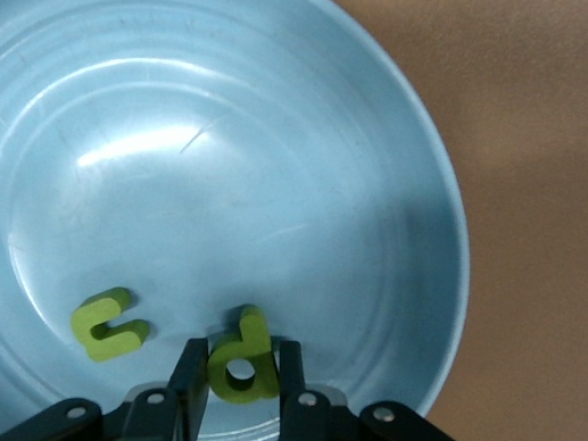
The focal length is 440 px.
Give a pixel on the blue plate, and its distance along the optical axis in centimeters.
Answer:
(380, 165), 13.4 centimeters

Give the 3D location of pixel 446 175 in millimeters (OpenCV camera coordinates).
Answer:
(40, -12, 117)

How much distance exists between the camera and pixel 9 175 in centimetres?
14.9

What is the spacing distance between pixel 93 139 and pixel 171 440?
3.88 inches

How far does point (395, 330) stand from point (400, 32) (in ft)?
0.308

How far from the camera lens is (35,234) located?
15.6cm

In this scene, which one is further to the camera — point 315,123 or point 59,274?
point 59,274

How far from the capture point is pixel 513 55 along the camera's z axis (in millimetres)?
134

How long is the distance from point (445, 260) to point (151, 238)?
9.7 cm

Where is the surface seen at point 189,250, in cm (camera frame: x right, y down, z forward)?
(-3.7, 1.1, 15.3)

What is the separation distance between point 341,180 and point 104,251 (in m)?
0.088

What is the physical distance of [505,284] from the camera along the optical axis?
155mm

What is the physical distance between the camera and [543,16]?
13.0cm

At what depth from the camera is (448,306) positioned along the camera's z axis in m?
0.131

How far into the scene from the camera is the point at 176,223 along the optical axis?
0.151 meters

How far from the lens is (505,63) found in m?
0.134

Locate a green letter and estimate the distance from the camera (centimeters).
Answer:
(243, 358), 15.1 centimeters
